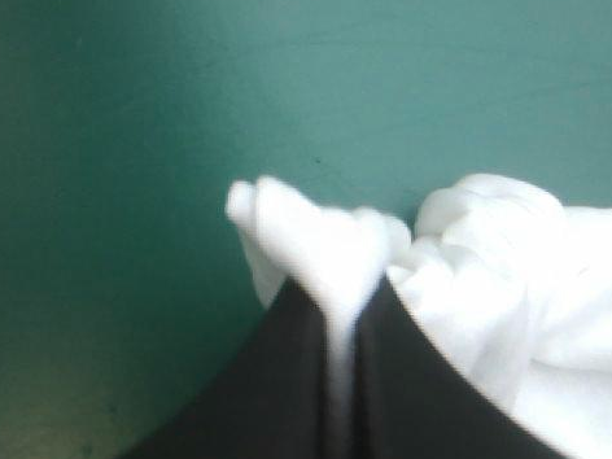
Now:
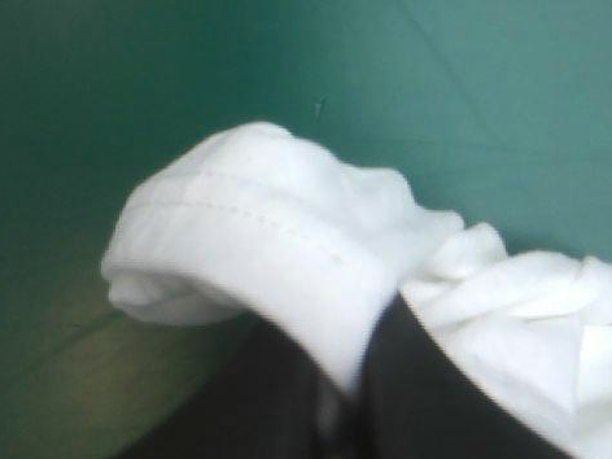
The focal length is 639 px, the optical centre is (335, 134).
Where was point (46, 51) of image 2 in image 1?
out of view
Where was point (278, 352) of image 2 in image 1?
on the gripper
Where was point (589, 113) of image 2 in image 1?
[273, 13]
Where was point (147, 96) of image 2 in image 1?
out of view
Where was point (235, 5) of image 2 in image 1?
out of view
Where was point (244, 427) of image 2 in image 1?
on the gripper
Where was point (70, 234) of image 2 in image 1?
out of view
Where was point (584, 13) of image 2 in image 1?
out of view
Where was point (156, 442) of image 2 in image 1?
on the gripper
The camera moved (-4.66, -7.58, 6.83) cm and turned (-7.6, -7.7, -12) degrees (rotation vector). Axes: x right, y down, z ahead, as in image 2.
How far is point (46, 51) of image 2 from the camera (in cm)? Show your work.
Match in image 1: out of view, so can't triangulate
Depth by eye: about 19.0 cm
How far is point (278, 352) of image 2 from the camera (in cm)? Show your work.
Match in image 1: it moves with the camera, so can't triangulate
Depth by eye: about 8.4 cm
